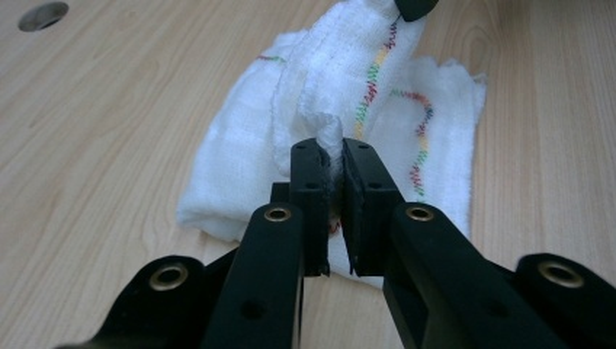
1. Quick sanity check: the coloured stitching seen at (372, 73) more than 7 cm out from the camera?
Yes
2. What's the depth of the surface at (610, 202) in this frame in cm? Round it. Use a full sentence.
Relative to the camera, the surface at (610, 202) sits at a depth of 16 cm.
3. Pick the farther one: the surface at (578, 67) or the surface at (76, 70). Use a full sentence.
As for the surface at (578, 67) and the surface at (76, 70), the farther away is the surface at (76, 70).
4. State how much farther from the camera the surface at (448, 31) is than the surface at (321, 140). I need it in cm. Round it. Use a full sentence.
The surface at (448, 31) is farther from the camera than the surface at (321, 140) by 13 cm.
